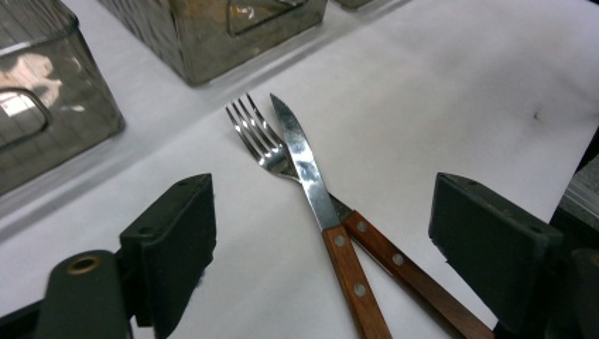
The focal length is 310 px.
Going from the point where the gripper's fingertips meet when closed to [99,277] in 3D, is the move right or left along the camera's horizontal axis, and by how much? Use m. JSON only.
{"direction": "left", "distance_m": 0.048}

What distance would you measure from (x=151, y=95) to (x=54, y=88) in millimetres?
75

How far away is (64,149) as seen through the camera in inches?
6.94

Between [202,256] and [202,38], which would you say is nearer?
[202,256]

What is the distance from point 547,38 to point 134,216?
0.44m

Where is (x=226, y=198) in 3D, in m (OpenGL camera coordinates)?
(-0.045, -0.018, -0.188)

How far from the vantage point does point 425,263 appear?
0.601ft

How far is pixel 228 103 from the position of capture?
226mm

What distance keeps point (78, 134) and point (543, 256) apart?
0.22m

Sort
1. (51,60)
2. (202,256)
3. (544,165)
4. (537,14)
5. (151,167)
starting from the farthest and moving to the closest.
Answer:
(537,14) > (544,165) > (151,167) > (51,60) > (202,256)

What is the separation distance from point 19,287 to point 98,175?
66 millimetres

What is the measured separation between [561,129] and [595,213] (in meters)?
1.09

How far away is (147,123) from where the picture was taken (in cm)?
20.8

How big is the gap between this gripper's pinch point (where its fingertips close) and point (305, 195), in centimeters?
8.4

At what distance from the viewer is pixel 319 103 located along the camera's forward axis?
0.784 feet

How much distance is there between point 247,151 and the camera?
0.21 meters

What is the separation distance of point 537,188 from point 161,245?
0.26m

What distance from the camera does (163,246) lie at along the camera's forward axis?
0.07 meters

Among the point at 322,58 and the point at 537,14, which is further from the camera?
the point at 537,14

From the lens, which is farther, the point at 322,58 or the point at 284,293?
the point at 322,58

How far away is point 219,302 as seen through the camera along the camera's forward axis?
0.16m

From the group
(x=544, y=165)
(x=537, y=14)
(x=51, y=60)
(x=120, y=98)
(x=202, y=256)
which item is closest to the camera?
(x=202, y=256)

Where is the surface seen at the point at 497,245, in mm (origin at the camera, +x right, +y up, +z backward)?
(49, -18, -75)

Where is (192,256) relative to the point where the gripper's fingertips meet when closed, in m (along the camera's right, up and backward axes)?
(-0.038, -0.015, 0.033)

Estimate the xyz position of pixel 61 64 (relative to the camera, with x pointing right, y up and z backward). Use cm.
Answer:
(-11.3, 5.0, -14.4)

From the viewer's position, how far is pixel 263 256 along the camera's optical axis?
173mm

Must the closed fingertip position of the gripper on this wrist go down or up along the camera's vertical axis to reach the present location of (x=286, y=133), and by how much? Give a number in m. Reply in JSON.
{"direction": "up", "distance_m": 0.032}
